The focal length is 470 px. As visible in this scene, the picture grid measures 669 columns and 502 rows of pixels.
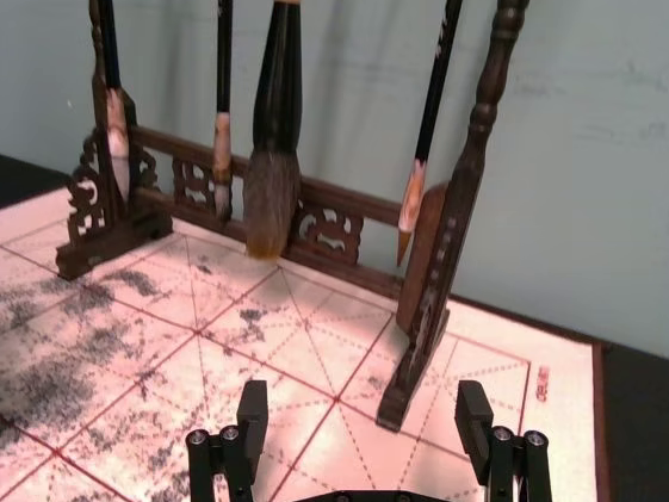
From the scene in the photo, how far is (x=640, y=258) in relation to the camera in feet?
1.092

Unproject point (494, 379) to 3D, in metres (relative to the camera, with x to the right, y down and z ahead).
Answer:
(0.102, 0.083, 0.299)

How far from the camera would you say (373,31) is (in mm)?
342

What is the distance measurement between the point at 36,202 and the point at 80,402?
26.8cm

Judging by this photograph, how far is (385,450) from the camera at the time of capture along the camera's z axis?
244 millimetres

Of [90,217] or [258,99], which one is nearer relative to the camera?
[258,99]

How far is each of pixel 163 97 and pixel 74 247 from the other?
0.172m

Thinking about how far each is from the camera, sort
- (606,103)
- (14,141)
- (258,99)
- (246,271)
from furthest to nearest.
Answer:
(14,141)
(246,271)
(606,103)
(258,99)

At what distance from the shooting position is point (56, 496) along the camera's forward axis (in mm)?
206

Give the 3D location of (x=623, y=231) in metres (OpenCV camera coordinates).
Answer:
(0.207, -0.014, 0.331)

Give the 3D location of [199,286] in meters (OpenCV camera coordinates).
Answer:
(-0.100, 0.026, 0.350)

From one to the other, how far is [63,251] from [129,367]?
11.8cm

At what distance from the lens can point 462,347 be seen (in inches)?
12.75

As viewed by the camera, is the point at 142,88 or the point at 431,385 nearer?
the point at 431,385

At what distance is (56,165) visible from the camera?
1.703 ft

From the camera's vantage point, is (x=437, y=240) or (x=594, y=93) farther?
(x=594, y=93)

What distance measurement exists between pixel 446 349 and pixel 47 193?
399mm

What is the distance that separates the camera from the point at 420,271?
0.253 metres

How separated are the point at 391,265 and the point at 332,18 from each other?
205mm

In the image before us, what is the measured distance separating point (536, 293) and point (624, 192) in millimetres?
99

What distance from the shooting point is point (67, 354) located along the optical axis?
279 mm

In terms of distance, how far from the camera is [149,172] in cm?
36.3

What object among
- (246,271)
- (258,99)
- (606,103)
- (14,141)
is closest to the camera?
(258,99)
